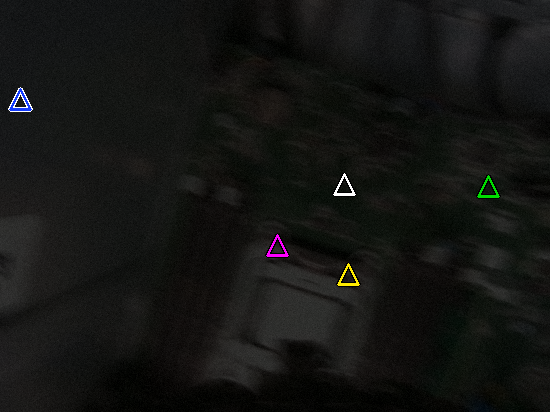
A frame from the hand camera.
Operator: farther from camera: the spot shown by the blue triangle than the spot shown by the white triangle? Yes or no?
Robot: No
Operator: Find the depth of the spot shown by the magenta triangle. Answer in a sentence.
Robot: I'd estimate 7.7 inches.
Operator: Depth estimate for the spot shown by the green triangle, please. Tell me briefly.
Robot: Depth: 7.4 inches.
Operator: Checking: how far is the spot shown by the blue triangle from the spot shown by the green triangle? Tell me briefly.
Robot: 8.3 inches
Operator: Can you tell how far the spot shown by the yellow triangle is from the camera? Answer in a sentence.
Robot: The depth is 7.5 inches.
